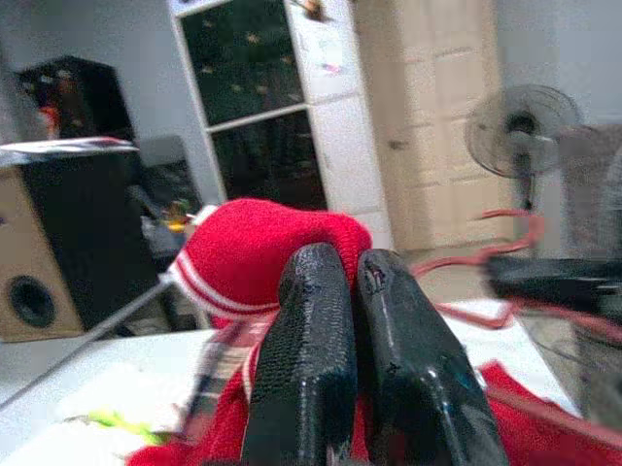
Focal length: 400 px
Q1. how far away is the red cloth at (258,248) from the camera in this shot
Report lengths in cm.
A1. 11.0 cm

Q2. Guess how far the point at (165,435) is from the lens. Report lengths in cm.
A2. 34.3 cm

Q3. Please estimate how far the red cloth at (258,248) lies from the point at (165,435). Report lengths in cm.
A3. 31.4 cm

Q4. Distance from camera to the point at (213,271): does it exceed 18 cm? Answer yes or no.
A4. no

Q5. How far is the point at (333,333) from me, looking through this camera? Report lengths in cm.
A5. 6.1 cm

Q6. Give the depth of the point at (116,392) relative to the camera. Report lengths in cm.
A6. 47.7 cm

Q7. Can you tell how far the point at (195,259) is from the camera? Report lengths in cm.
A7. 12.2 cm

